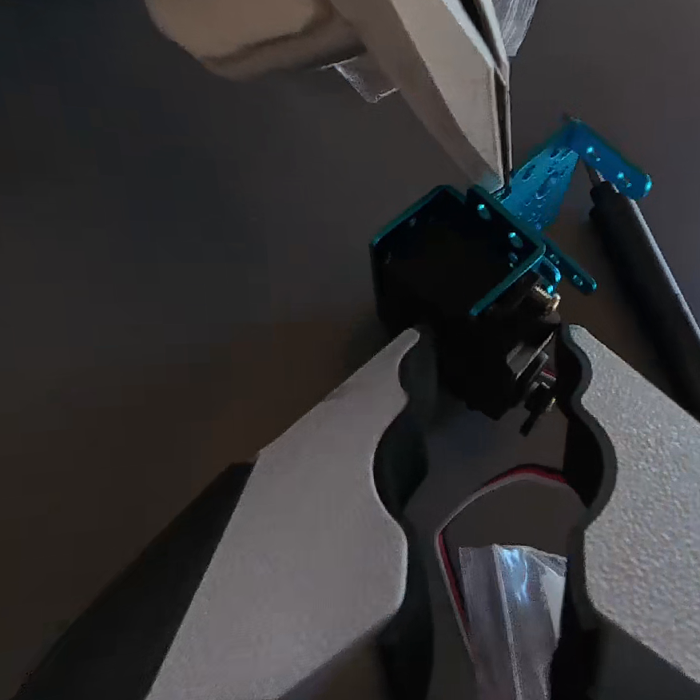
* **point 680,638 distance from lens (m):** 0.061
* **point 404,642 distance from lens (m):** 0.071
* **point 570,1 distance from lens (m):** 0.265
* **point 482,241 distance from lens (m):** 0.146
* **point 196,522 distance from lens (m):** 0.091
